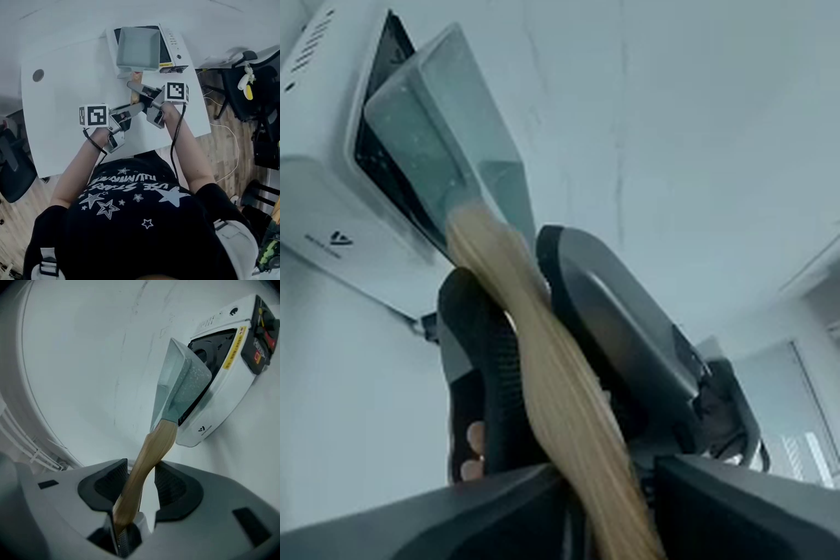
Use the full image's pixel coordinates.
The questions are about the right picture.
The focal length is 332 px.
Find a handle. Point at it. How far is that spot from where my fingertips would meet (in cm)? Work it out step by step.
Where the fingertips would meet: at (629, 457), depth ≈ 11.0 cm
Handle: at (560, 420), depth ≈ 9.0 cm
Forward = object depth - fingertip depth = 9.0 - 11.0 = -2.0 cm
Right of the fingertips ≈ -2.1 cm
Down from the fingertips ≈ -2.1 cm
Distance = sqrt(forward^2 + right^2 + down^2) = sqrt((-2.0)^2 + (-2.1)^2 + (-2.1)^2) = 3.6 cm
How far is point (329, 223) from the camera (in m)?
0.161
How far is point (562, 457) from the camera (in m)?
0.088
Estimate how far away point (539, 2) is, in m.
0.282
